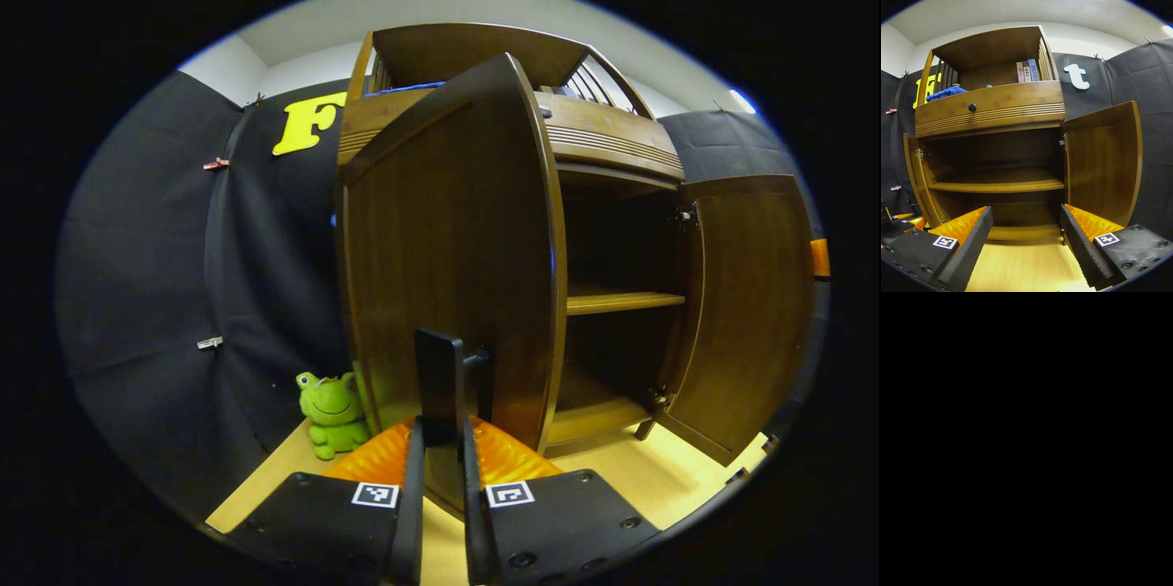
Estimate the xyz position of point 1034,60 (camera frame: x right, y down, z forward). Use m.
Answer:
(0.044, -0.530, 0.631)

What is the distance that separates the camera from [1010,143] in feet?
2.77

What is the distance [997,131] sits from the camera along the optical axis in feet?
1.41

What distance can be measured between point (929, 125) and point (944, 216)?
1.512 ft

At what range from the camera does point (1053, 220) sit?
60.6 centimetres

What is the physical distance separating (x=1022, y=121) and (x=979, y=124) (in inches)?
5.40

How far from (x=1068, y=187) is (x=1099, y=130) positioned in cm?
25.9

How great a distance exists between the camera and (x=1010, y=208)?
0.78 m

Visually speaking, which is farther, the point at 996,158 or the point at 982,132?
the point at 996,158

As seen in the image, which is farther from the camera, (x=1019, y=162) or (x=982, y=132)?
(x=1019, y=162)

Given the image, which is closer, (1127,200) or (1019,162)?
(1127,200)

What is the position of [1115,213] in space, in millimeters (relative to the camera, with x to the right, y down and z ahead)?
(147, 127, 169)

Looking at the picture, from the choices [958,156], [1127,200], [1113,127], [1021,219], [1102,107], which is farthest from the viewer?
[1102,107]

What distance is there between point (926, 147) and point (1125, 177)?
25.80 inches

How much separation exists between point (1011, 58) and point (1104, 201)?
3.073 feet

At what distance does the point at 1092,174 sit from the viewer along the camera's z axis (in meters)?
0.27

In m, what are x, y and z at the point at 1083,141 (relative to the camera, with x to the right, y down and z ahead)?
(0.128, -0.011, 0.295)

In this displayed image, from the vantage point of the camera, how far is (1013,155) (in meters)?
0.85

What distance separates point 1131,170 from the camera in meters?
0.14

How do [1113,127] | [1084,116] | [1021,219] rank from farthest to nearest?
1. [1021,219]
2. [1084,116]
3. [1113,127]

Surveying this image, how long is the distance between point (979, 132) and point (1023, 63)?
1.710 feet

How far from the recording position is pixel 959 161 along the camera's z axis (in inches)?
31.66
